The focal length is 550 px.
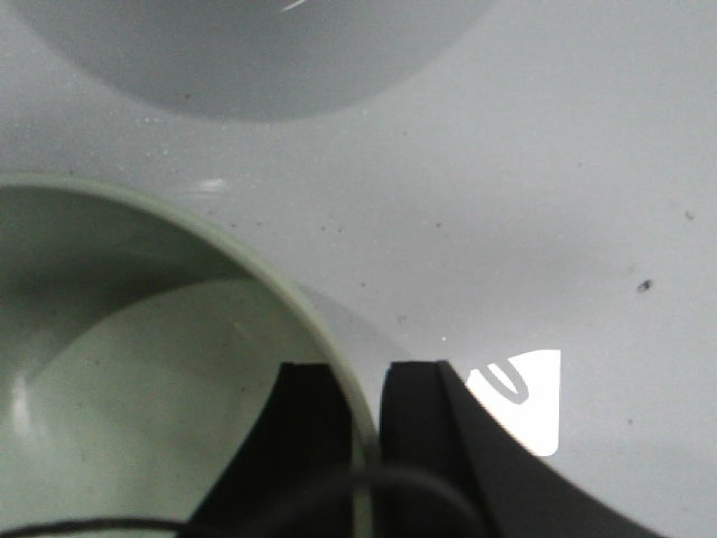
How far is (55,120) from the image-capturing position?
16.0cm

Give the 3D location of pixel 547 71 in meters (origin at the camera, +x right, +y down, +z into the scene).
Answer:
(0.053, -0.050, 0.152)

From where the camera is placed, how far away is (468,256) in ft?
0.519

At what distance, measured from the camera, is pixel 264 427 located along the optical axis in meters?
0.091

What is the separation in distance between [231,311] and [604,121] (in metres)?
0.116

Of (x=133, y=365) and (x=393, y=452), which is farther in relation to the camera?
(x=133, y=365)

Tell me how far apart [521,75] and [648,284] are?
6.8 cm

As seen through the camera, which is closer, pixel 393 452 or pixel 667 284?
pixel 393 452

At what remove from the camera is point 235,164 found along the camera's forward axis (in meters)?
0.158

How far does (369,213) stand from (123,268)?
71 millimetres

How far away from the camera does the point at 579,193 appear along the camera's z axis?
0.155 m

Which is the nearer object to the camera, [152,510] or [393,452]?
[393,452]

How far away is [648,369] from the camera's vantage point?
0.521 feet

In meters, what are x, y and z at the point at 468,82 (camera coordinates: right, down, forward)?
(0.031, -0.048, 0.153)

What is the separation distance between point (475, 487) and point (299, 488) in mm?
24

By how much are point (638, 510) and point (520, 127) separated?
117 millimetres

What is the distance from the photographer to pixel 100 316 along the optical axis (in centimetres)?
16.1

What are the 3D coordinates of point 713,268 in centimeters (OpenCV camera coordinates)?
(10.0, 0.3, 15.5)

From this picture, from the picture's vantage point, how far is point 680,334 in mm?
157

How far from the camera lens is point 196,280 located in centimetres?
15.8
